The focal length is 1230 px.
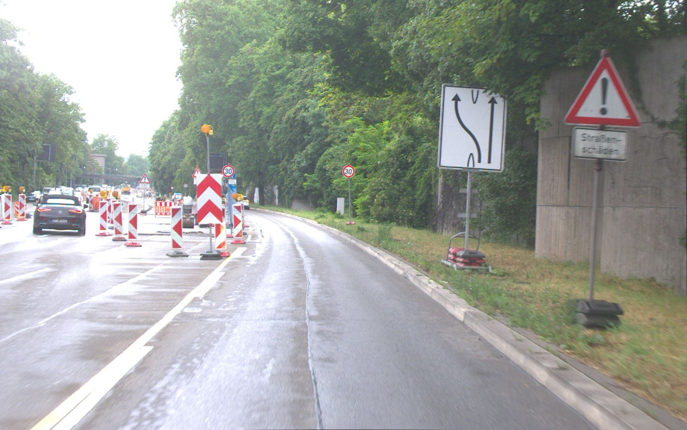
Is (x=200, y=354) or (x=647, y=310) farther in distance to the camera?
(x=647, y=310)

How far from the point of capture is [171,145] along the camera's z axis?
2953cm

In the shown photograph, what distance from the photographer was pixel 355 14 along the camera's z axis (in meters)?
46.3

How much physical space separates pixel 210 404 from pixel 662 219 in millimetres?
14490

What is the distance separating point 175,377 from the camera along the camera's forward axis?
33.1 feet

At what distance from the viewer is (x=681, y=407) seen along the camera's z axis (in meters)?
8.10

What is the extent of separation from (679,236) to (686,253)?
1.23 ft

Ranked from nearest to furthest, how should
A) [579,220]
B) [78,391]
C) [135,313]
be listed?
[78,391], [135,313], [579,220]

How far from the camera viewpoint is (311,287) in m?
20.2

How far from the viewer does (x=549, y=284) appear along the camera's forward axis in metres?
20.0

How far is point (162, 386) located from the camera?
9669mm

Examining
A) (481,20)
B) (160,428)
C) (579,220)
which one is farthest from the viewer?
(579,220)

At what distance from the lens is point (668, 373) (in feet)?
30.8

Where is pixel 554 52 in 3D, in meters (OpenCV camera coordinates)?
(3.86, -2.85, 22.24)

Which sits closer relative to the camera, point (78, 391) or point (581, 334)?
point (78, 391)

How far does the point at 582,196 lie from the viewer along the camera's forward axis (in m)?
26.4

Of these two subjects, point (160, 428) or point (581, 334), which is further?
point (581, 334)

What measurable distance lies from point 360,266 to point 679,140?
7.84 m

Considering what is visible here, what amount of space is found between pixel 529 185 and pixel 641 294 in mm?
13580

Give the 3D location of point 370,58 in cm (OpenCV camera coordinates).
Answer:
(116, -592, 4801)

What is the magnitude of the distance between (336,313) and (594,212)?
1161 cm

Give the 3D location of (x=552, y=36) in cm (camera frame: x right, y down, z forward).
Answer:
(399, -325, 2312)

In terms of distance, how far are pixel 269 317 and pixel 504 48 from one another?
29.2 feet
